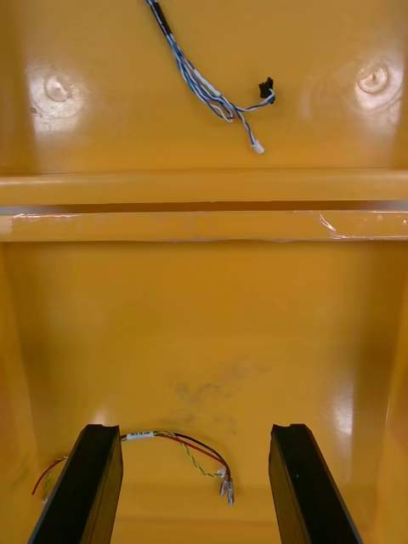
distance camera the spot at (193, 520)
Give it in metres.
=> Maybe 0.306 m.
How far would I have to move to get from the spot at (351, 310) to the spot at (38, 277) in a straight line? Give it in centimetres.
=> They're about 23.9 cm apart.
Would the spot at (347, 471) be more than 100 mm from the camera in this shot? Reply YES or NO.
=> YES
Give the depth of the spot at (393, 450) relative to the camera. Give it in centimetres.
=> Approximately 26.7 cm.
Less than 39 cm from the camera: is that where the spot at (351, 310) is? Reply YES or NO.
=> YES
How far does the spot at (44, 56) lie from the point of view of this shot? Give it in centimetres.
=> Maybe 21.8 cm.
